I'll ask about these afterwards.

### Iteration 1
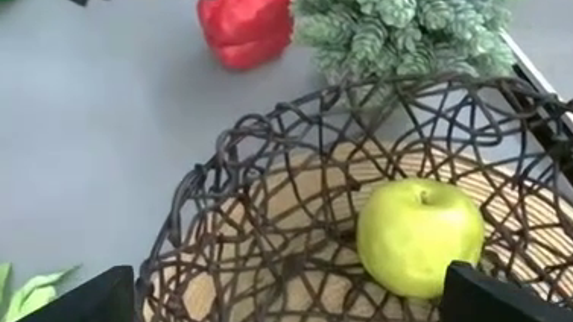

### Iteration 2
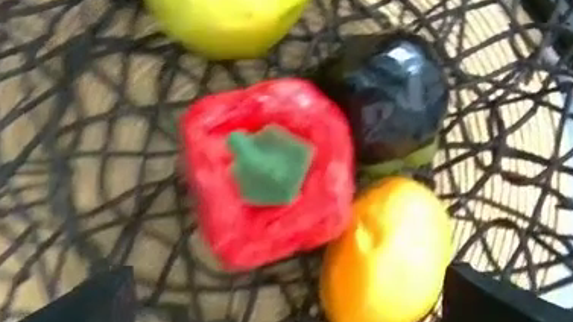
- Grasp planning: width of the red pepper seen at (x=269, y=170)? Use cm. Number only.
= 5.6
